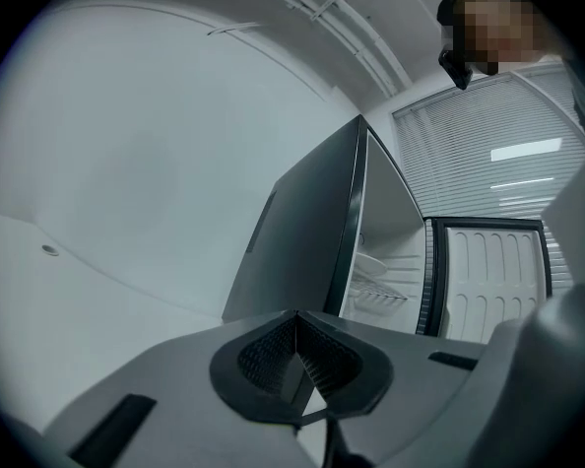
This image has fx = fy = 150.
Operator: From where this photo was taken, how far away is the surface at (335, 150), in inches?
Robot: 9.3 in
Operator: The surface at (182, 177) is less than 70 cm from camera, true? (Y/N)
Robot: Y
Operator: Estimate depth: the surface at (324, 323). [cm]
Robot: 8.2 cm
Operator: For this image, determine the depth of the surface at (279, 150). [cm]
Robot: 58.6 cm
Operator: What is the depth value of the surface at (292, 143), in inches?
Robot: 24.9 in
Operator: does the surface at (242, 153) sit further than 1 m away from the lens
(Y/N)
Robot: N
